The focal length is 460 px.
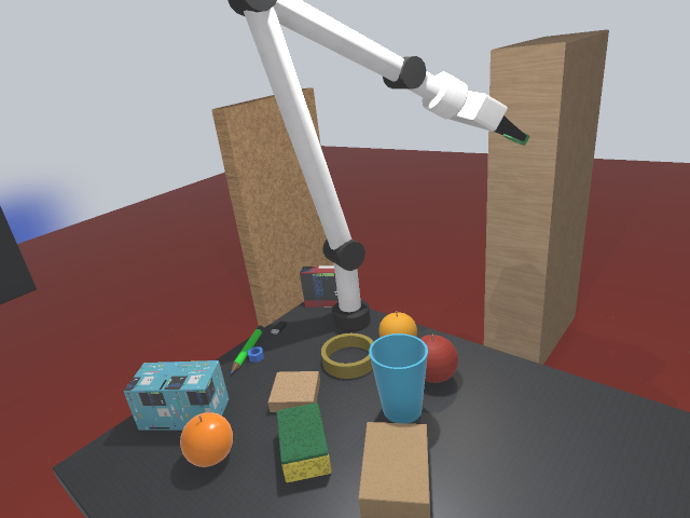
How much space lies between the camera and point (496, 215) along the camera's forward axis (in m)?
1.774

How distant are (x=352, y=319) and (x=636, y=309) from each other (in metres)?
1.978

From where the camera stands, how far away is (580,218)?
1.974 m

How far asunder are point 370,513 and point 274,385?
0.252m

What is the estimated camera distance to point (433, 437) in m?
0.619

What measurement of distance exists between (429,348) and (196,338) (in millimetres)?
1977

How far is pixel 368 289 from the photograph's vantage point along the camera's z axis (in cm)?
270.6

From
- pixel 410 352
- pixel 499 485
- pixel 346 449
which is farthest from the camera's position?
pixel 410 352

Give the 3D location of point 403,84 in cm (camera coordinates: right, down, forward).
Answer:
(10.1, -30.3, 81.5)

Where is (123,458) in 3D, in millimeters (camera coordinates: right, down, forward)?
(-311, 279, 630)

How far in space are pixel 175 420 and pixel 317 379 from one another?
8.56 inches

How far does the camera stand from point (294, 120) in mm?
680

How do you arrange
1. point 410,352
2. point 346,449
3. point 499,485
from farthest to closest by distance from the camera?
point 410,352 > point 346,449 > point 499,485

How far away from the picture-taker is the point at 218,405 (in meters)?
0.677

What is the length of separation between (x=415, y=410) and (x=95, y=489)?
17.14 inches

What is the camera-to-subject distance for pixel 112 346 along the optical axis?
95.29 inches

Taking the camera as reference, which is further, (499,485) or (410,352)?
(410,352)

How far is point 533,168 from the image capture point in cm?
162.3

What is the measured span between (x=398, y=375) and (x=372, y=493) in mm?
143

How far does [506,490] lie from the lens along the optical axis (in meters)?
0.541

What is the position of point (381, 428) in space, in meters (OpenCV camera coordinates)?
(0.045, 0.216, 0.595)

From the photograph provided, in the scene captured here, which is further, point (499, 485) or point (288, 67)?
point (288, 67)
